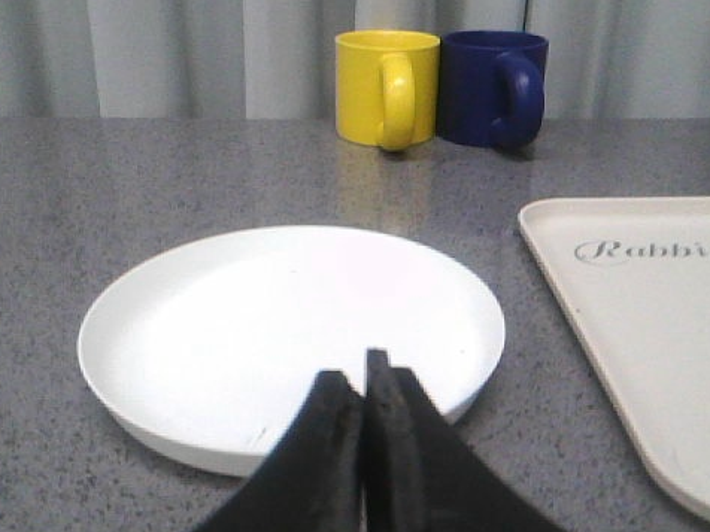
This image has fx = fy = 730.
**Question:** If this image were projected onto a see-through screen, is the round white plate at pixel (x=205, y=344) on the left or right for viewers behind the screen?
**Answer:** right

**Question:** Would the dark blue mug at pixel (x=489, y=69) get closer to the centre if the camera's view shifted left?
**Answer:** no

